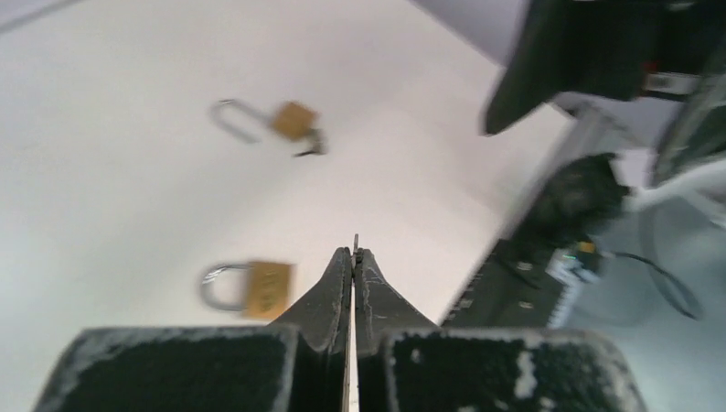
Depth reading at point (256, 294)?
443 mm
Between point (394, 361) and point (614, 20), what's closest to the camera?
point (394, 361)
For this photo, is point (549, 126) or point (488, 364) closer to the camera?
point (488, 364)
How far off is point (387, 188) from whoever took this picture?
563 mm
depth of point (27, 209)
441 mm
